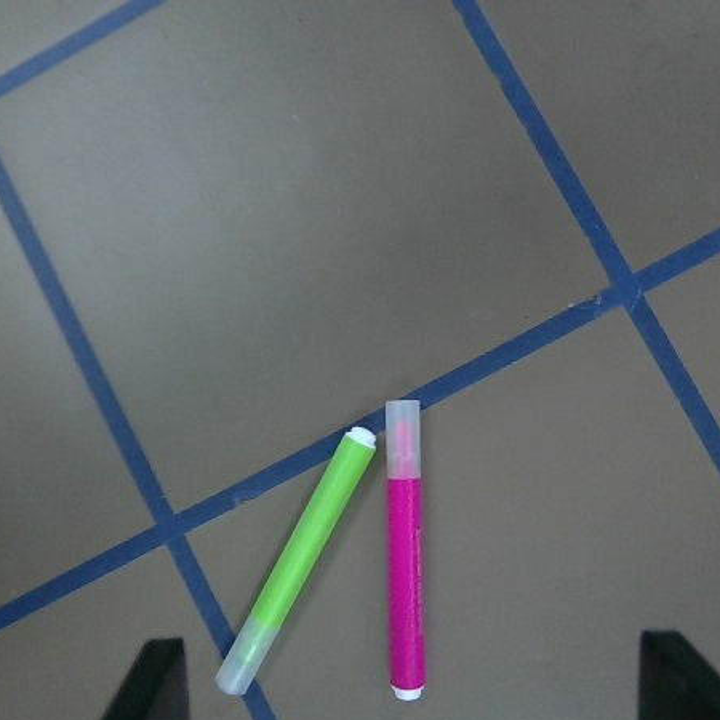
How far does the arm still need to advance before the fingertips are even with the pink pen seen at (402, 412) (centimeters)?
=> 18.0 centimeters
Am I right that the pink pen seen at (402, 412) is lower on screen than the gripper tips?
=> Nope
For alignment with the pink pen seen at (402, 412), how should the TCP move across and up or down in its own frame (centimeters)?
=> Right: 1.0 centimeters, up: 2.5 centimeters
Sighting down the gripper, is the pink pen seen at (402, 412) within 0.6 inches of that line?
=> Nope
